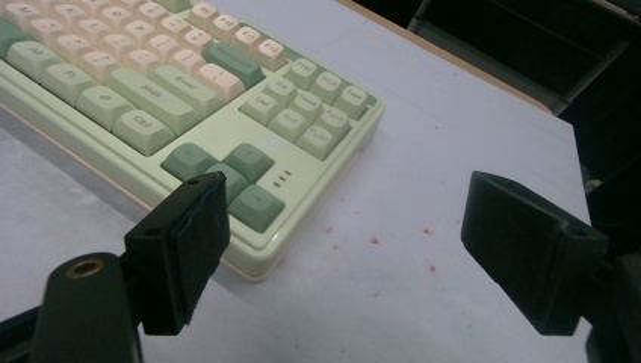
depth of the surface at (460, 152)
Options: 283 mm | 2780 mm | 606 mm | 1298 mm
283 mm
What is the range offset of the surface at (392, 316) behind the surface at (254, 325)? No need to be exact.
23 mm
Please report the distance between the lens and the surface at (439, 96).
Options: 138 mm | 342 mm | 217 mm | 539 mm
342 mm
